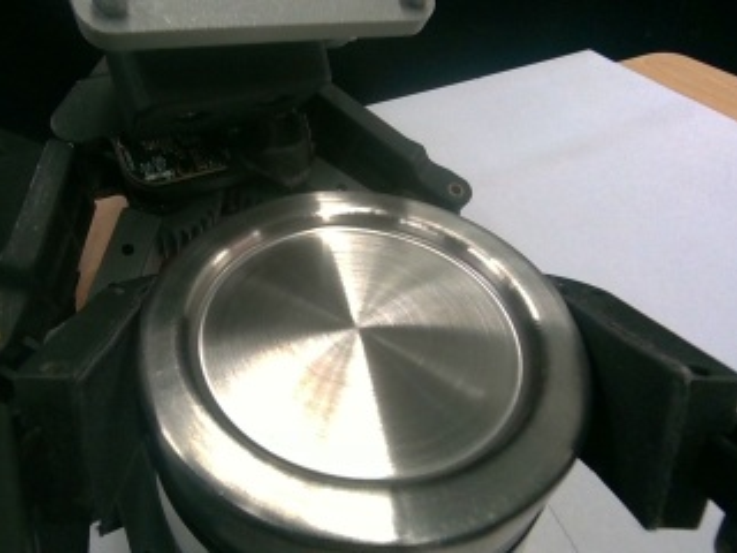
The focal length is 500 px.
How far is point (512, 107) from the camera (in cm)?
44.6
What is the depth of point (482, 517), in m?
0.058
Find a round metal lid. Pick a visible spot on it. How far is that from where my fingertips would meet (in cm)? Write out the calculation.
Where the fingertips would meet: pixel (340, 305), depth ≈ 11.2 cm
Round metal lid: pixel (365, 367), depth ≈ 7.1 cm
Ahead = object depth - fingertip depth = 7.1 - 11.2 = -4.1 cm
Right of the fingertips ≈ 0.0 cm
Down from the fingertips ≈ 0.6 cm
Straight-line distance = sqrt(ahead^2 + right^2 + down^2) = sqrt((-4.1)^2 + 0.0^2 + 0.6^2) = 4.1 cm
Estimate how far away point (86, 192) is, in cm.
12.3
